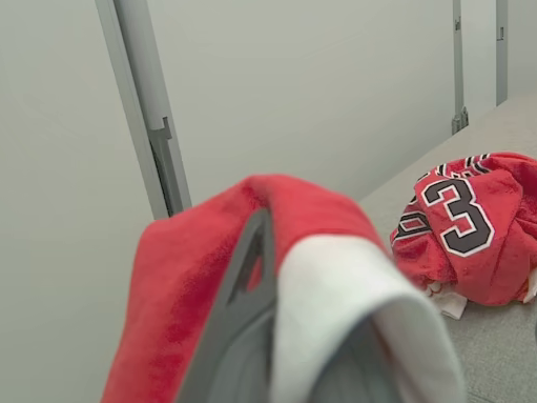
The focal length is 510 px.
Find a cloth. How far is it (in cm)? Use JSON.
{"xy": [489, 238], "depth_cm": 42.8}
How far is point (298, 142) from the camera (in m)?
1.012
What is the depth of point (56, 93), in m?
0.629
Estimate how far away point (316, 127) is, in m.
1.049
